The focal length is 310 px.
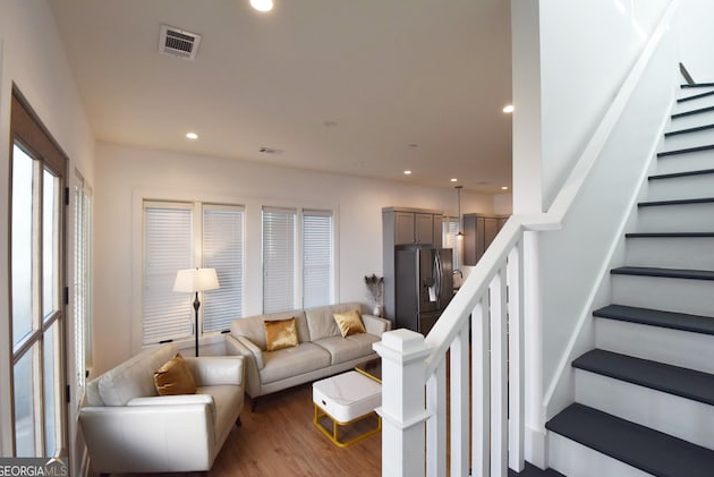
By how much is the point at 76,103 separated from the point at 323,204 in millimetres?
3068

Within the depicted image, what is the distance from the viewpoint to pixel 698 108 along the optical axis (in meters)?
2.25

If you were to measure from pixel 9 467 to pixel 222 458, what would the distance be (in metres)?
1.86

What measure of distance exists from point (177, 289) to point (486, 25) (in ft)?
11.6

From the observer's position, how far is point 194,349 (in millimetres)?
3800

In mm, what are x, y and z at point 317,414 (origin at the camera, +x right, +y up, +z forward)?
(-380, -1703, 3009)

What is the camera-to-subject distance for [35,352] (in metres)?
1.41

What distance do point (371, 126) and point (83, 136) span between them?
240 cm

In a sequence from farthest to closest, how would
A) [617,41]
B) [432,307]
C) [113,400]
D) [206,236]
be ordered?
[432,307] > [206,236] > [113,400] > [617,41]

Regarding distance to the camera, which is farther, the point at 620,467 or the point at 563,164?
the point at 563,164

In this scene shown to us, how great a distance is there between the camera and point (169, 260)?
3.75 metres

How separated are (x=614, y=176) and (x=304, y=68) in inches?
73.5

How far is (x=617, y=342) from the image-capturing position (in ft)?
4.54

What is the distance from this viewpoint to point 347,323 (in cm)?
447

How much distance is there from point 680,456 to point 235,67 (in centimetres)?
270

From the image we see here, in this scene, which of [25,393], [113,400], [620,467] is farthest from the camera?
[113,400]

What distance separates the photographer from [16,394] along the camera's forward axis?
120cm

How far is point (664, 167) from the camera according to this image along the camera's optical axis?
2.00m

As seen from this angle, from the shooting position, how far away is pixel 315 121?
2834 millimetres

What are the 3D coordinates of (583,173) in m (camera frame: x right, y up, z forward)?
(0.93, 0.26, 1.27)

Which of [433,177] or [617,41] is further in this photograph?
[433,177]

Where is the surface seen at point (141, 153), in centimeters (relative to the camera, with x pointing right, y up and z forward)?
(-247, 97, 356)

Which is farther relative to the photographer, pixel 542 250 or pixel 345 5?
pixel 345 5
